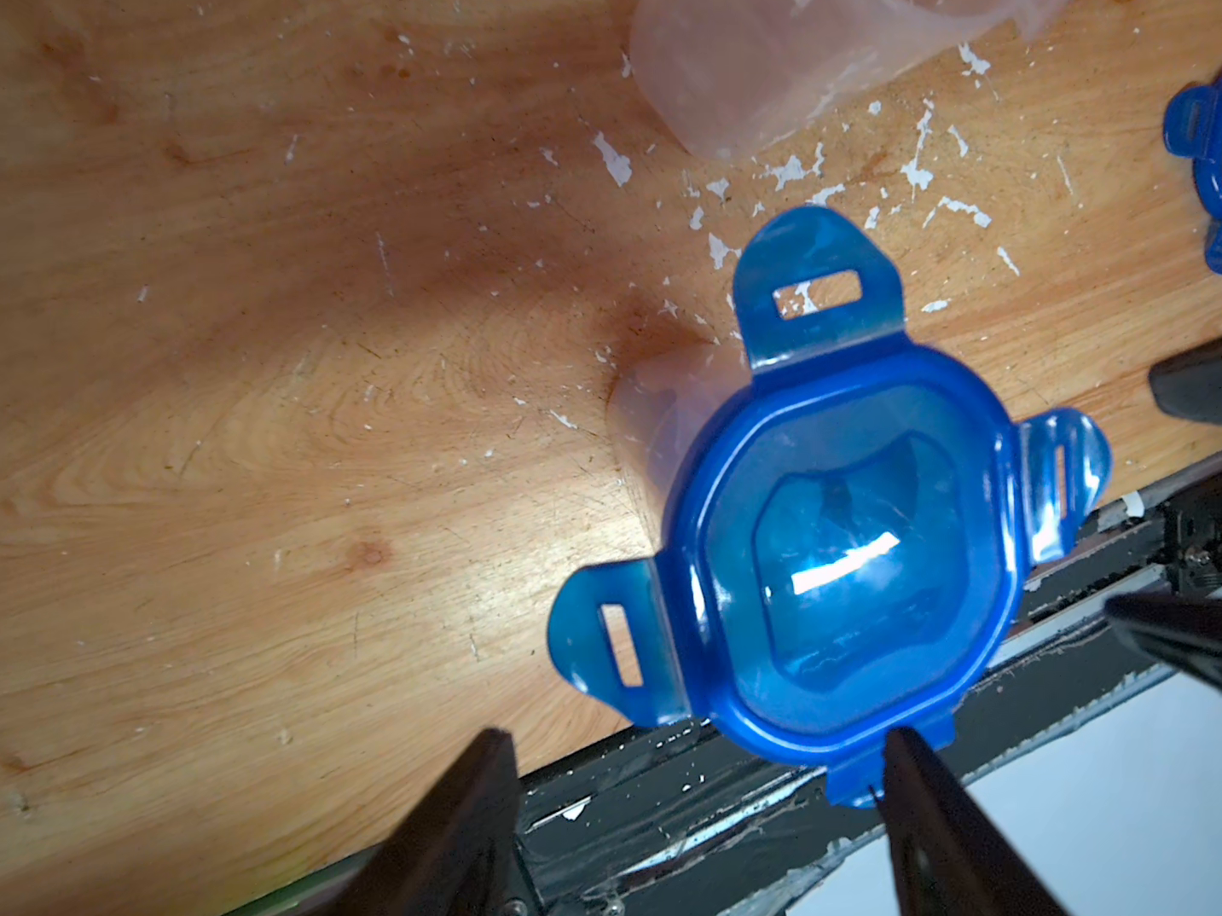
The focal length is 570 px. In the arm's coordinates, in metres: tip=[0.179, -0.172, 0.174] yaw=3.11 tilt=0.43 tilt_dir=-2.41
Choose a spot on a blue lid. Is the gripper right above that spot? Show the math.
Blue lid: at (868, 506)
Spot straight below the gripper: (674, 701)
Gap right in the image ≈ 0.040 m
Gap up in the image ≈ 0.033 m
Image right, in the arm's axes = (cos(yaw), sin(yaw)) = (cos(3.11), sin(3.11)) = (-1.000, 0.032)
Image up, in the arm's axes = (-sin(yaw), cos(yaw)) = (-0.032, -1.000)
Move = gap right × image right + gap up × image up = 0.040 × (-1.000, 0.032) + 0.033 × (-0.032, -1.000) = (-0.041, -0.032) m
New position = tip + move = (0.179, -0.172) + (-0.041, -0.032) = (0.138, -0.204) m
Distance to move = √((-0.041)² + (-0.032)²) = 0.052 m
Lined up (within 0.02 m)? 0.052 ≥ 0.02, so no
